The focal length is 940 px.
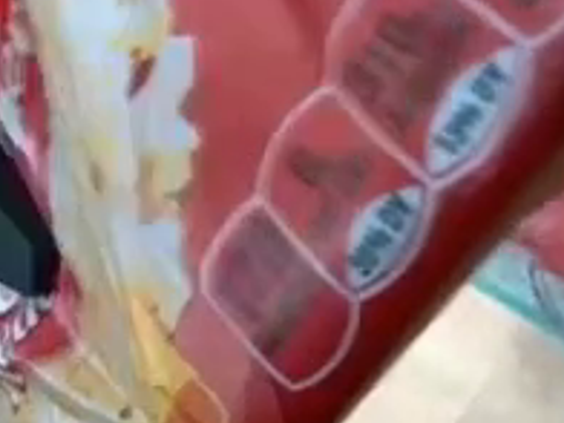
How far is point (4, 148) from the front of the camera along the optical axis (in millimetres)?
127

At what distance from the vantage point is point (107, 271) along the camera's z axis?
10.0cm

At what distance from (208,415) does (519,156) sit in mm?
36

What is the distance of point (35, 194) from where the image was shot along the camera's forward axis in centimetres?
12.3

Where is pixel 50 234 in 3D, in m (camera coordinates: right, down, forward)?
(-0.031, 0.003, 0.122)

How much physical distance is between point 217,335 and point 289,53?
0.027 metres

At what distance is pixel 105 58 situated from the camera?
97mm

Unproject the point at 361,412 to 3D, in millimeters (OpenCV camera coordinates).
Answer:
(37, 98, 461)

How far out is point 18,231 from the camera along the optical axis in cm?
12.2

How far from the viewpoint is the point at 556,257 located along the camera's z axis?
353 mm

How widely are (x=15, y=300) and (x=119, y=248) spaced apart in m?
0.045

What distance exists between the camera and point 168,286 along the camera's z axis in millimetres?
92

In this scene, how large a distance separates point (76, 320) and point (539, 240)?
26.7cm

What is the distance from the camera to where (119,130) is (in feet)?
0.315

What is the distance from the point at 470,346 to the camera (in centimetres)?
43.8

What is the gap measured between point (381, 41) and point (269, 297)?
0.078 feet

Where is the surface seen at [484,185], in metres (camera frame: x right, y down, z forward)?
(0.015, -0.002, 0.078)
